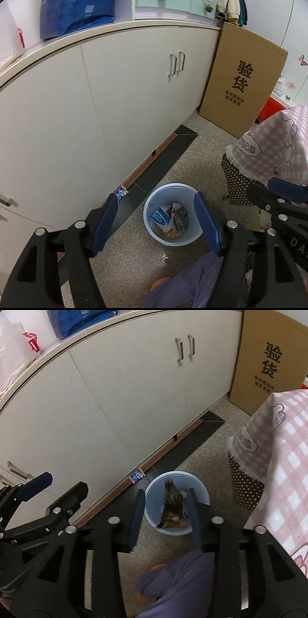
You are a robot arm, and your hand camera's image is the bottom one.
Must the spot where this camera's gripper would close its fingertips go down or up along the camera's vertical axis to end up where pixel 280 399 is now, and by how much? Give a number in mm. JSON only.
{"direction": "up", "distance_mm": 105}

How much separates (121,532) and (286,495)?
0.112 m

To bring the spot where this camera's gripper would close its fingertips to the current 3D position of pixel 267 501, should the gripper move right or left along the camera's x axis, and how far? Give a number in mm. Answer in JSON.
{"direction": "right", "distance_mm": 65}

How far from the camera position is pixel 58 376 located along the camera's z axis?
25.4 centimetres

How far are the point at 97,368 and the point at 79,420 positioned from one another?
16.3 centimetres

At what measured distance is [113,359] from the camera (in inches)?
12.63

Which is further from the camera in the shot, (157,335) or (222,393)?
(222,393)

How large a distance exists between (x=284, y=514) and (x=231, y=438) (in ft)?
1.080

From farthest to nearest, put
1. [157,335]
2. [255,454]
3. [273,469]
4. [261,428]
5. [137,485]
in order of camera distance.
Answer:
[137,485], [157,335], [255,454], [261,428], [273,469]

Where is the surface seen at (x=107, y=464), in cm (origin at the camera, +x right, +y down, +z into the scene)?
(-21.1, 0.2, 63.2)

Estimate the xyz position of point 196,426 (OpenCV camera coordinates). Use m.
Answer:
(0.285, -0.256, 0.939)

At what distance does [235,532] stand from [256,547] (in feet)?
0.052

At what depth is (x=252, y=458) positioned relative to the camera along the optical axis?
26.6 cm

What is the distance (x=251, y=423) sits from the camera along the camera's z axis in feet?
0.703

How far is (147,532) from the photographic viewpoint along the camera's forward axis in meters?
0.731

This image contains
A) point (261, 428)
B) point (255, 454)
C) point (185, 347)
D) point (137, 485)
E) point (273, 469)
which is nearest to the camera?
point (273, 469)

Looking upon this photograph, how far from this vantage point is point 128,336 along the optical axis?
0.943 ft

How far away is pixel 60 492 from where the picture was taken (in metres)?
0.526

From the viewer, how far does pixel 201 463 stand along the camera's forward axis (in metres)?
0.832

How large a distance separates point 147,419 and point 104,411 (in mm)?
222

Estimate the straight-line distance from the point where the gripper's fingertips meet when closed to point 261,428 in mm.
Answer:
197

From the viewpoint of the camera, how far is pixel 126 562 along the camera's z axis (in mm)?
677

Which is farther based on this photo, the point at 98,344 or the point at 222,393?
the point at 222,393

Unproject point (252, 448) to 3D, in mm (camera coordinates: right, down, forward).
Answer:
(197, -29, 246)

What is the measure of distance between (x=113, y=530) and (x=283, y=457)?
13.1cm

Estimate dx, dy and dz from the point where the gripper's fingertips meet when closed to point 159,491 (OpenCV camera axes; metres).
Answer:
(0.013, 0.094, 0.522)

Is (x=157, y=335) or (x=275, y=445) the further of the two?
(x=157, y=335)
